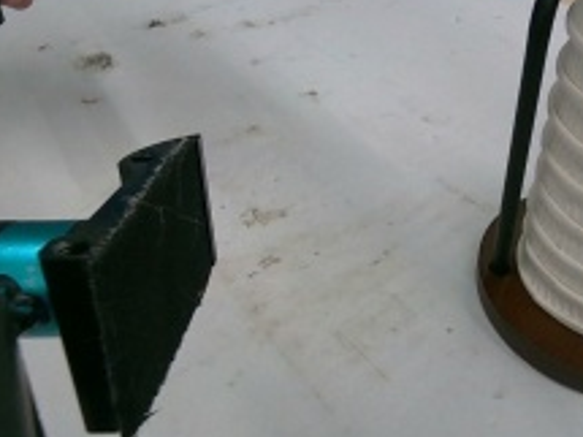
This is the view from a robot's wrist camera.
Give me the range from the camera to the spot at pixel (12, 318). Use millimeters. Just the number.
73
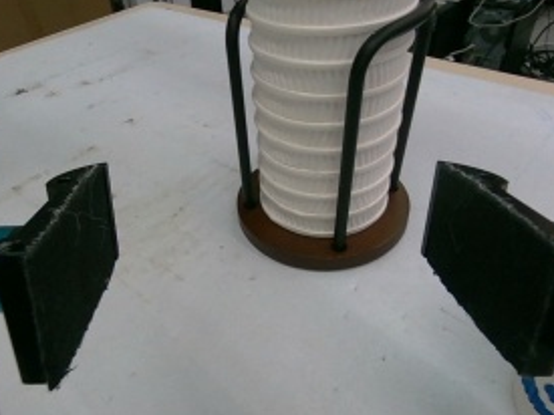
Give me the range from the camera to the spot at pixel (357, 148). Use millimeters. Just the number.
214
